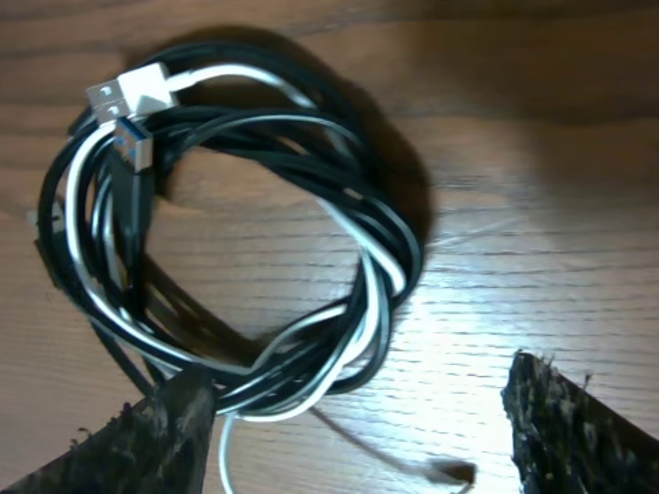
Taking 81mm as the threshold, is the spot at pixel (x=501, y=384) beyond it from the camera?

Yep

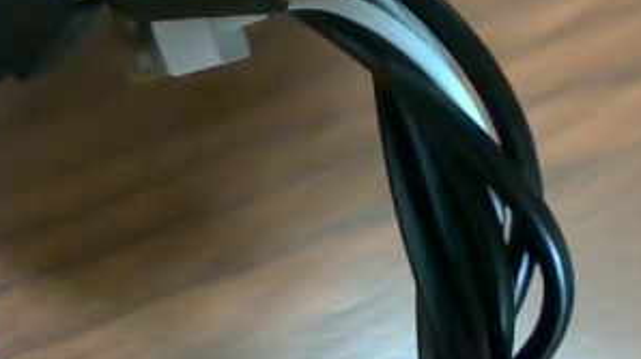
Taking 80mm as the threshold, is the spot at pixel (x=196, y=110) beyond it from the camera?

Yep

